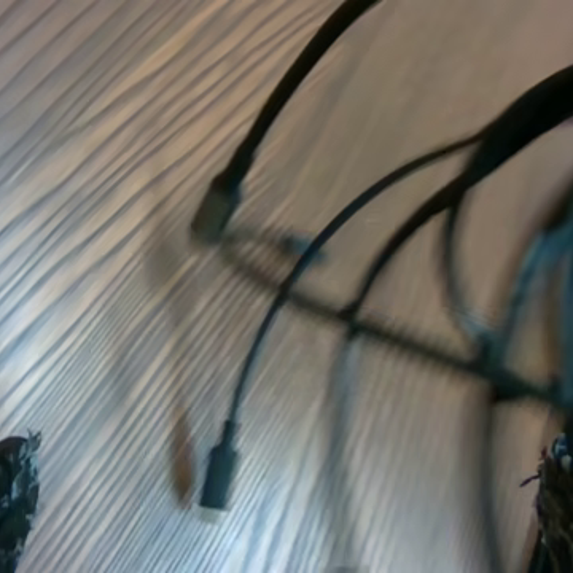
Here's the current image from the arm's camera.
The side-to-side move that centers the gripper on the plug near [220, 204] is 34 millimetres to the left.
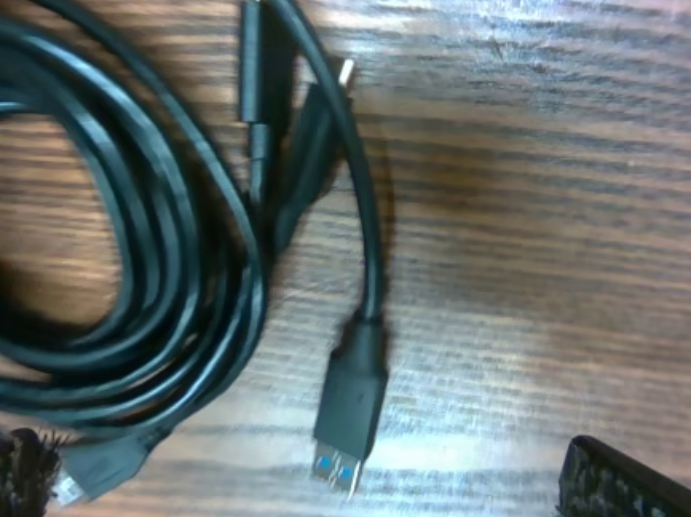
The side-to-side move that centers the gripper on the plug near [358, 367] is 10 millimetres to the right.
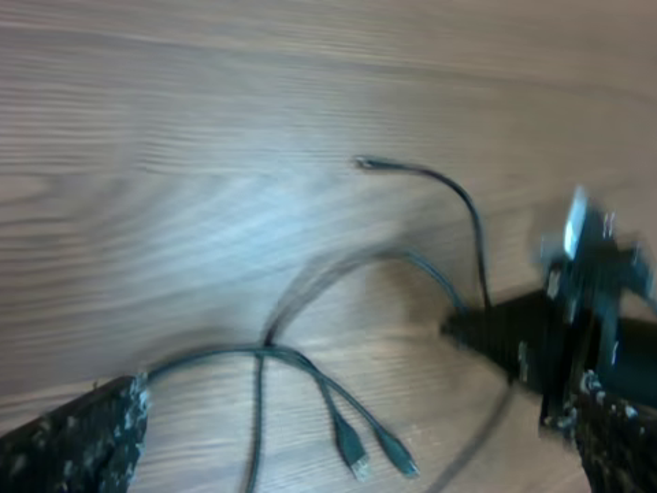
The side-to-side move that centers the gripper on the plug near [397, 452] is 24 millimetres to the right.
